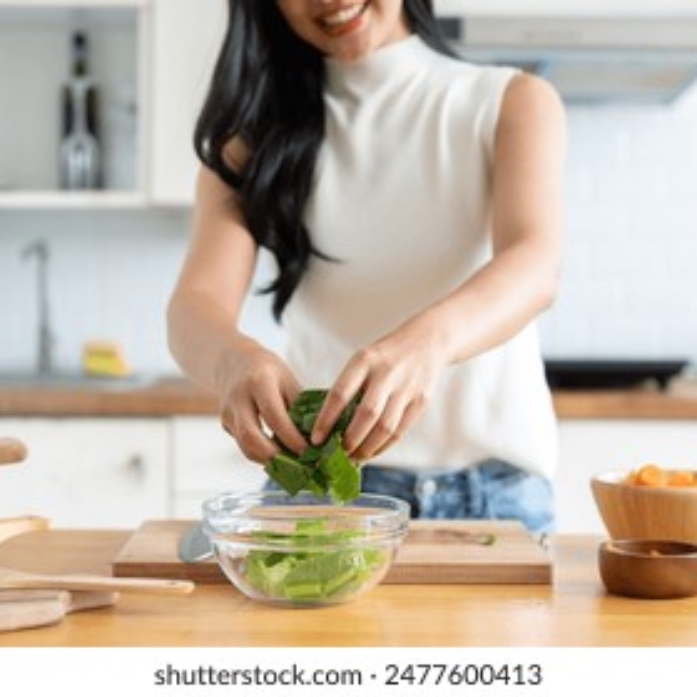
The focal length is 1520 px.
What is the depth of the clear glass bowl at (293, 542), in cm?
141.7
